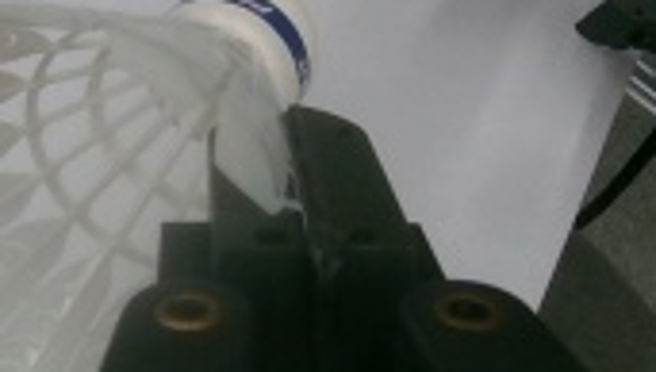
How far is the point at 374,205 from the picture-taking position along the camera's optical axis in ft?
0.31

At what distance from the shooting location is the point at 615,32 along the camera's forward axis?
0.33 m

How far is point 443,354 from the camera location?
69mm

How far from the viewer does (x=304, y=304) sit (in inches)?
3.40

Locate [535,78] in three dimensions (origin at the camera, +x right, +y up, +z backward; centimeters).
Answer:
(10.4, 5.6, -44.7)

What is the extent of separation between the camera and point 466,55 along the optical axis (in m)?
0.43

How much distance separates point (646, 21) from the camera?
12.80 inches

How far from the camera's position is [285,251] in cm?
8.7

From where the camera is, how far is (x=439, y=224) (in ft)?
1.28

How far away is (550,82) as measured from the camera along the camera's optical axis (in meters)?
0.45
